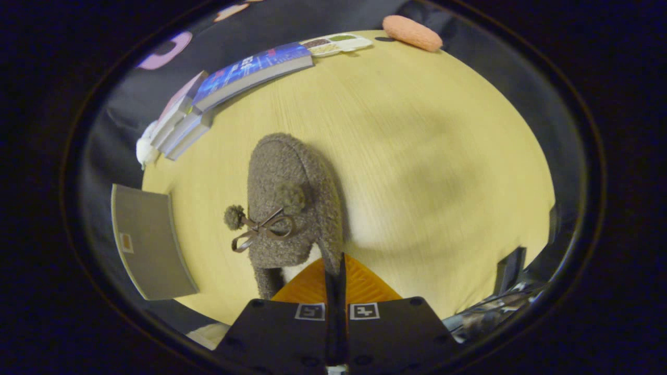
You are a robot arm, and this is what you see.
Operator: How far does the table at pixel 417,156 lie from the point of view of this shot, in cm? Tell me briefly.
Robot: The z-distance from the camera to the table at pixel 417,156 is 18.8 cm.
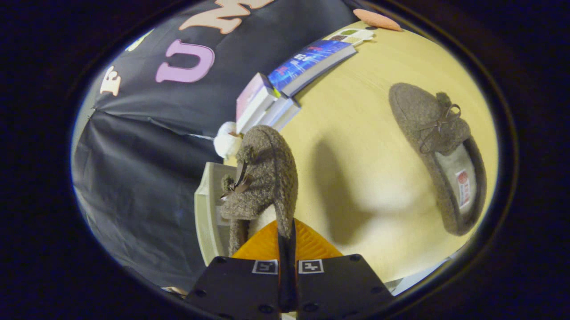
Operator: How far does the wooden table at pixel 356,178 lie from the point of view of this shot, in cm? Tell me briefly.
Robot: The z-distance from the camera to the wooden table at pixel 356,178 is 21.7 cm.
